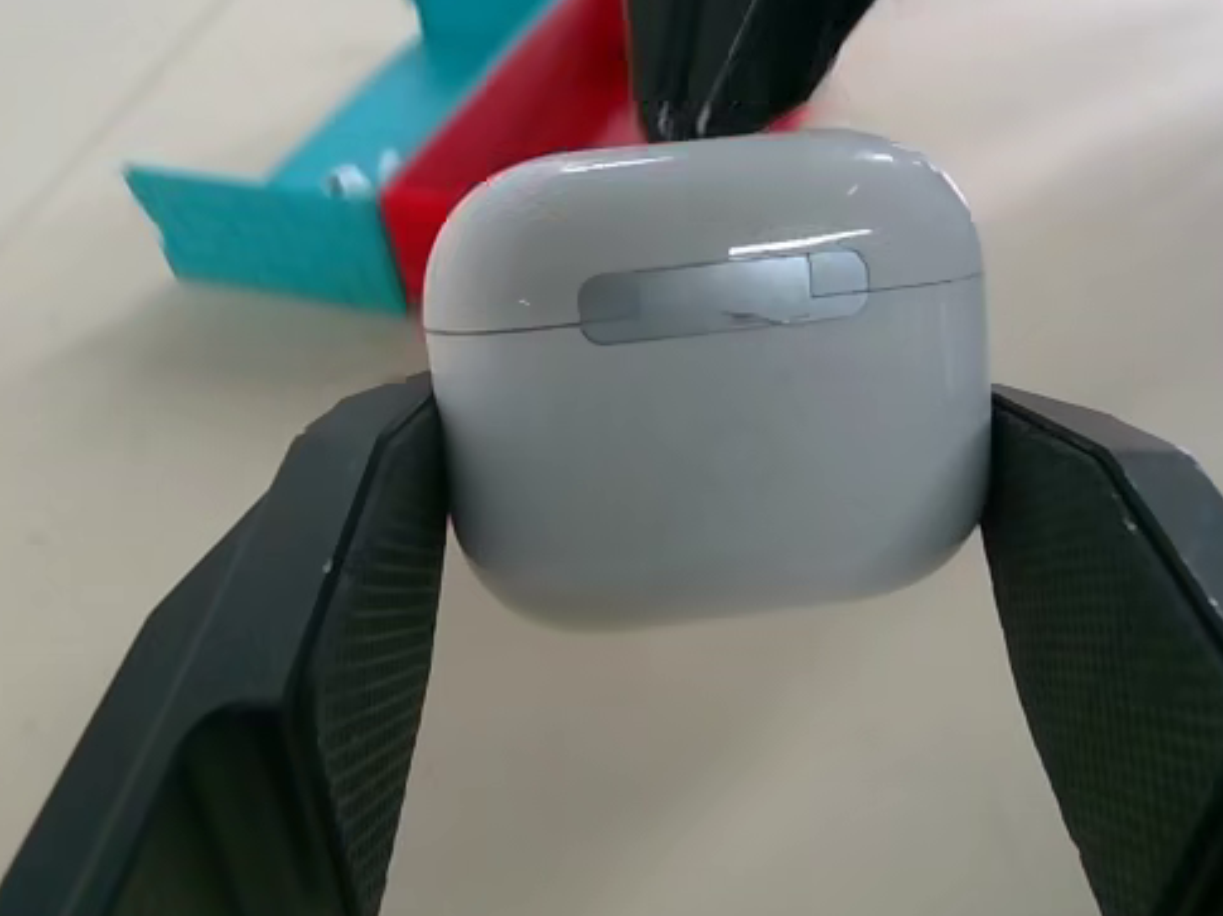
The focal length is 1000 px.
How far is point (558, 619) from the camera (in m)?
0.094
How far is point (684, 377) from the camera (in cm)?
8.9
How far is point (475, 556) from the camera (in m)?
0.094
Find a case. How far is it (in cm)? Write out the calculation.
Pixel: (712, 369)
Endpoints: (440, 406), (986, 350)
Size in the image = sqrt((986 - 440)^2 + (406 - 350)^2) = 549 px
True size: about 5.1 cm
Distance from the camera = focal length * true size / size in the image = 1000 * 5.1 / 549 = 9.3 cm
